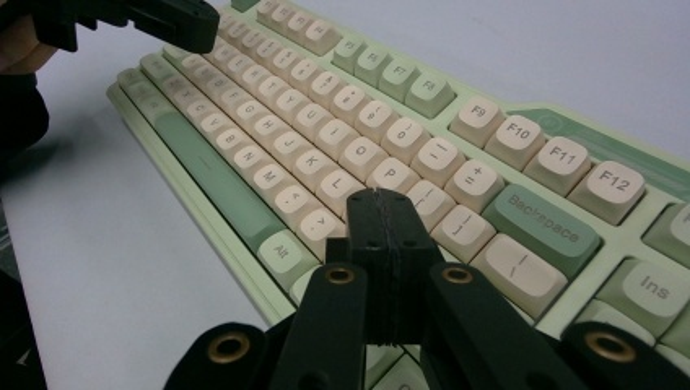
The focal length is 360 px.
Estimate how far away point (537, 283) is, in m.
0.116
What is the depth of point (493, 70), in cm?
22.0
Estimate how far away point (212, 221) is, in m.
0.166
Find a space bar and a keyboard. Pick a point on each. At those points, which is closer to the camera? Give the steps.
Space bar: pixel (249, 216), depth ~ 15.8 cm
Keyboard: pixel (295, 117), depth ~ 18.9 cm
Comparison: 15.8 < 18.9
Closer to the camera: space bar
